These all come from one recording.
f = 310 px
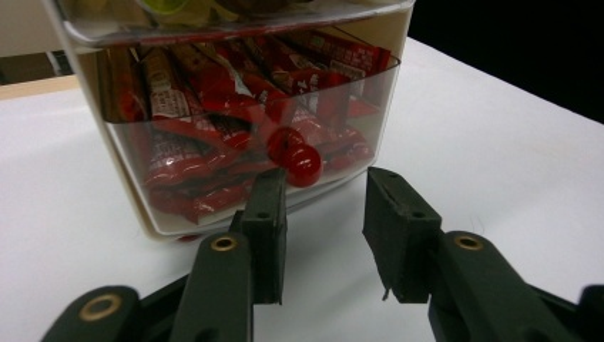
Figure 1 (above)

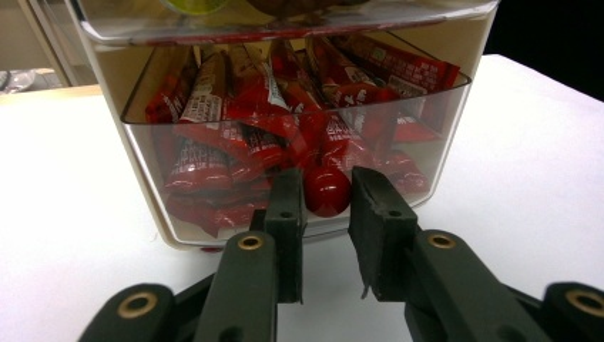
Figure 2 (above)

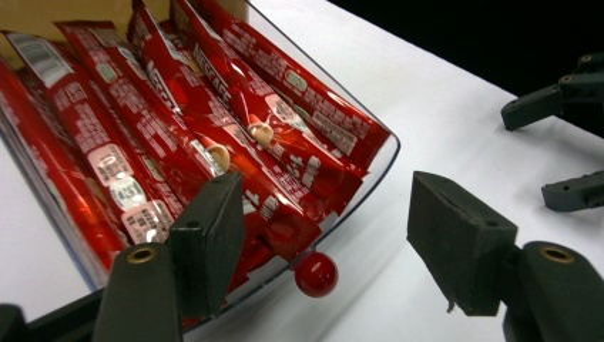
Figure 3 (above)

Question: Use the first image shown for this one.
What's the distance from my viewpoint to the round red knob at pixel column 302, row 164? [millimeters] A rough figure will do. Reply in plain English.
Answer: Depth: 101 mm.

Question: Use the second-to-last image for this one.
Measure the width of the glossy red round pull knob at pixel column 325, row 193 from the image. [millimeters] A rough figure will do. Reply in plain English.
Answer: I'd say 13 mm.

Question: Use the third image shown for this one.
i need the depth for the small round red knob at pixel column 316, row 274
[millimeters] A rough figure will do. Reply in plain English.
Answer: About 119 mm from the camera.

